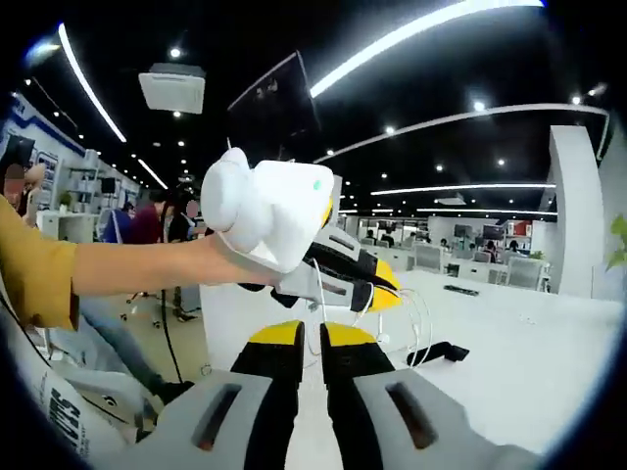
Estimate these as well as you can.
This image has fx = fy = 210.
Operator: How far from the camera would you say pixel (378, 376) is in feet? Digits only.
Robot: 0.2
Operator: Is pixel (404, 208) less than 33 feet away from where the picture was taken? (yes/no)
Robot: yes
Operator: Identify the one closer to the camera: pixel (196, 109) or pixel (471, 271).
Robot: pixel (471, 271)
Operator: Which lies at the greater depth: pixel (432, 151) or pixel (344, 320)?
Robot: pixel (432, 151)
